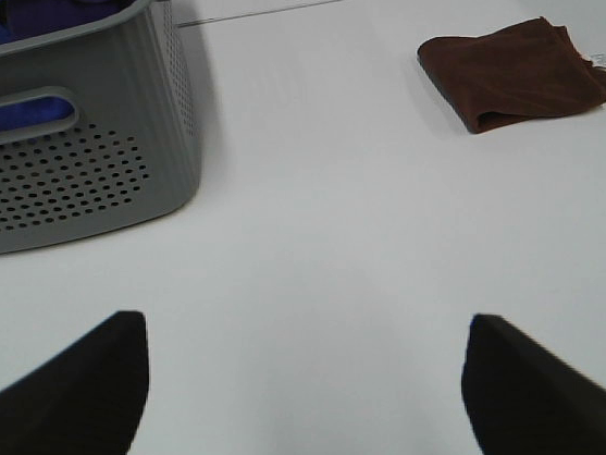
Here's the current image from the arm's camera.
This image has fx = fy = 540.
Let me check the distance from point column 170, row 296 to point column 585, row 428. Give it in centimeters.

It comes to 38.2 centimeters.

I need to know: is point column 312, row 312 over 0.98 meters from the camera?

no

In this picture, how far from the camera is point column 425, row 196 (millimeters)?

It's 480 millimeters away.

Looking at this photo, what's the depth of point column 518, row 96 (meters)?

It's roughly 0.554 meters from the lens.

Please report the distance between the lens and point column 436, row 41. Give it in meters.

Looks like 0.616 meters.

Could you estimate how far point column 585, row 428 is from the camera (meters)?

It's about 0.077 meters away.

